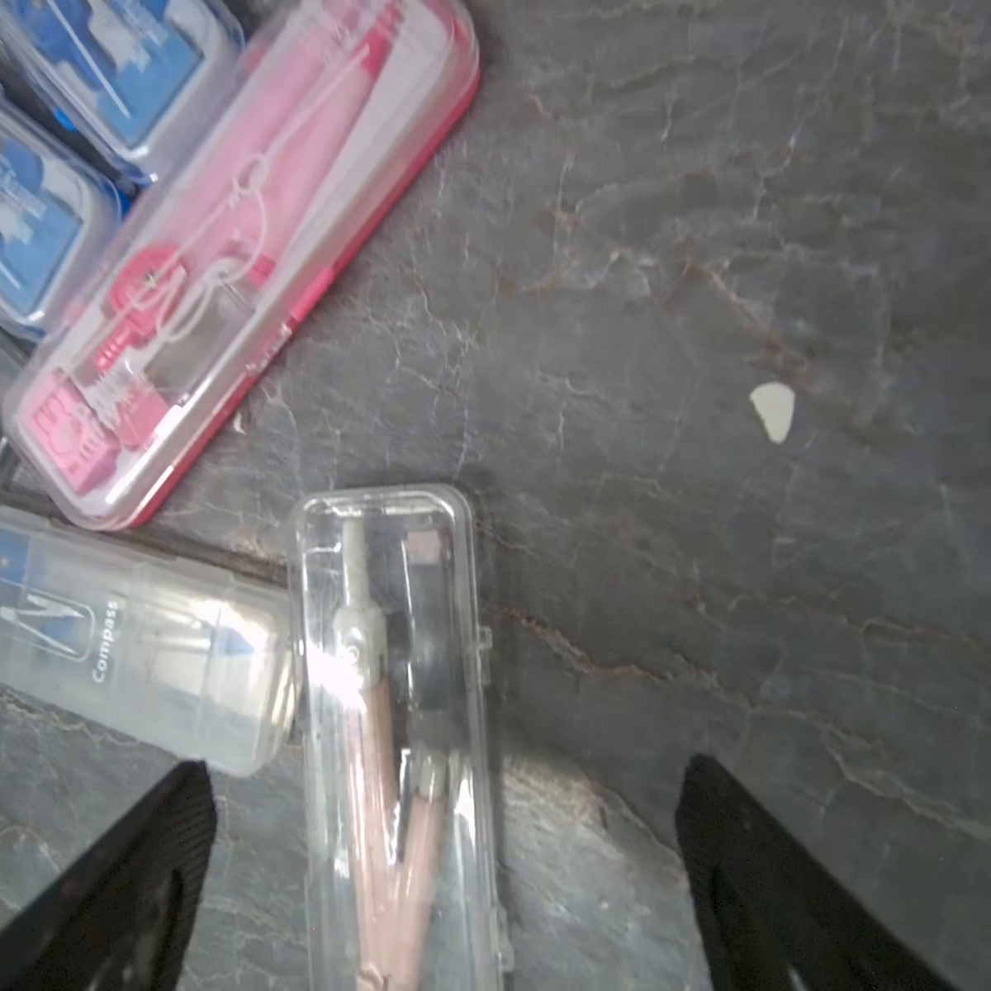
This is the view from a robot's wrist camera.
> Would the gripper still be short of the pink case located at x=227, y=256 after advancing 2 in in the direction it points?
yes
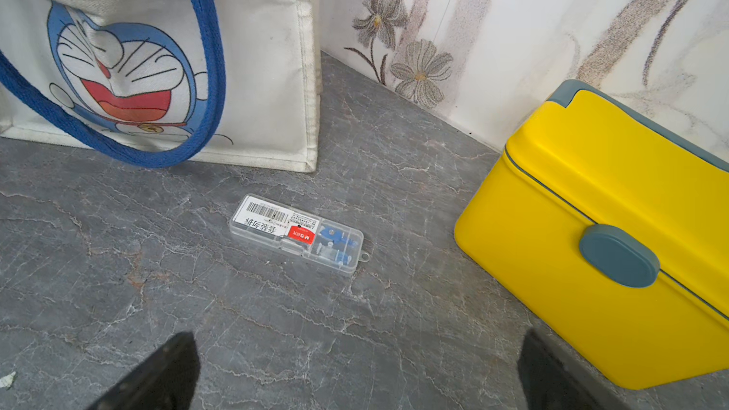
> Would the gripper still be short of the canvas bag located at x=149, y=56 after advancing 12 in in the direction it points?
no
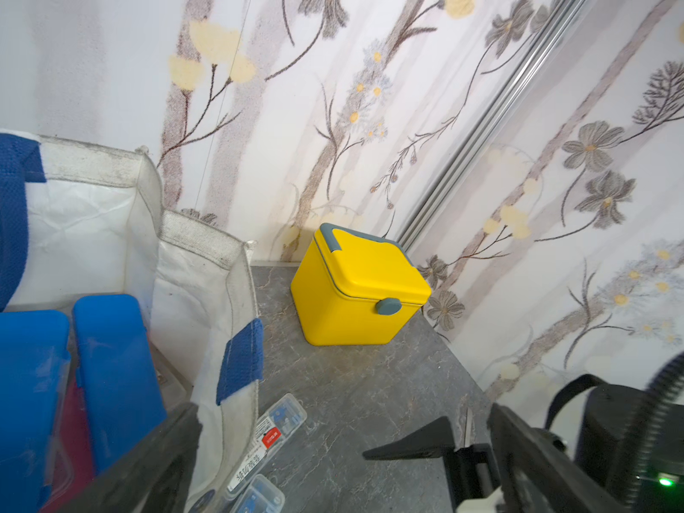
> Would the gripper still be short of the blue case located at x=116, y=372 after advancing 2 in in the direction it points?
yes
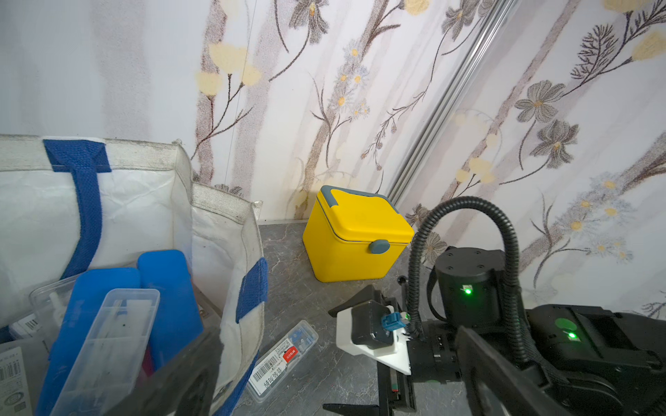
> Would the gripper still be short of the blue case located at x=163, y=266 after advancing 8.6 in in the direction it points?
no
